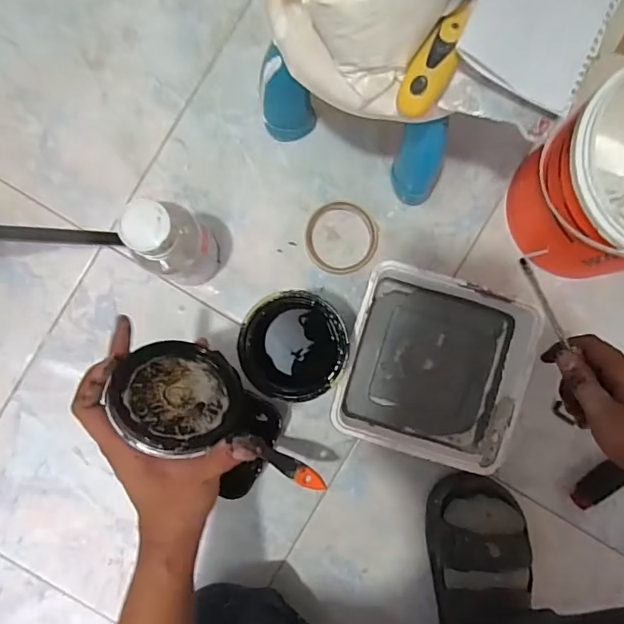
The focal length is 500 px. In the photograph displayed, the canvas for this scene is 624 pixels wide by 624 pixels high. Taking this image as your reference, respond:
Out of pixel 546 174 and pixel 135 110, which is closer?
pixel 546 174

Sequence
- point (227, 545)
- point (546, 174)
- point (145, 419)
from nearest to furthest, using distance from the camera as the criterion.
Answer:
point (145, 419), point (546, 174), point (227, 545)

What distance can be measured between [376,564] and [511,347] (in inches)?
12.19

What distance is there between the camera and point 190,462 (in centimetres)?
36.4

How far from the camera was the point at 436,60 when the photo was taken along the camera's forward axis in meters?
0.396

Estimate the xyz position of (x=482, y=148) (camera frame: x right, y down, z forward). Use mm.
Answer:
(208, -200, 619)

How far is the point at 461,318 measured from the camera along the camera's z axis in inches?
24.10

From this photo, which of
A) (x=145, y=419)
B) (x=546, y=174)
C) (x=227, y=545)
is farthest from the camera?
(x=227, y=545)

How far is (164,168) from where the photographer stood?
62.0 centimetres

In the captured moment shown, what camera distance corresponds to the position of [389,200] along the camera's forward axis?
2.046ft

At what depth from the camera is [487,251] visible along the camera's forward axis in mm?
615

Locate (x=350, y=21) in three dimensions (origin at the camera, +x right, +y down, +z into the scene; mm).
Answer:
(28, -208, 368)

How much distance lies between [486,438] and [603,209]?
0.274 meters

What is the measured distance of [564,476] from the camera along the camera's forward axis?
0.608 meters

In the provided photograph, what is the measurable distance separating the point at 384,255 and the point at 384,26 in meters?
0.284

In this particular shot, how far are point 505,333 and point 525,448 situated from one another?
0.474 ft

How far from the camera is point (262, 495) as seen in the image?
0.598m

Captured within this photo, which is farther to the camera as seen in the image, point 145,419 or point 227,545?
point 227,545

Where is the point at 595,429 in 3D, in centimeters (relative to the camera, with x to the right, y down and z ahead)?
(24.5, 10.2, 42.5)

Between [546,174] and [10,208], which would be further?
[10,208]

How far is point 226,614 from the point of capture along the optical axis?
0.476 meters

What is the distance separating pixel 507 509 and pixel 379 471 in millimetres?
152

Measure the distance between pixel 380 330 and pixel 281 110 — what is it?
27.7 centimetres
